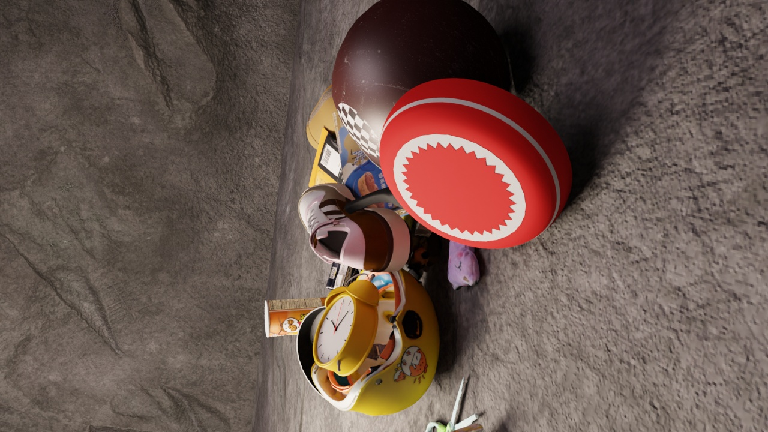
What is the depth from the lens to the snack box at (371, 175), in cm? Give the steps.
Edges: (333, 118), (407, 215)
Actual span across the line of sight ≈ 20.1 cm
Apparent span = sqrt((407 - 333)^2 + (215 - 118)^2) = 122 px
Focal length ≈ 550 px
Distance from the camera = focal length * actual span / apparent span = 550 * 20.1 / 122 = 90.6 cm
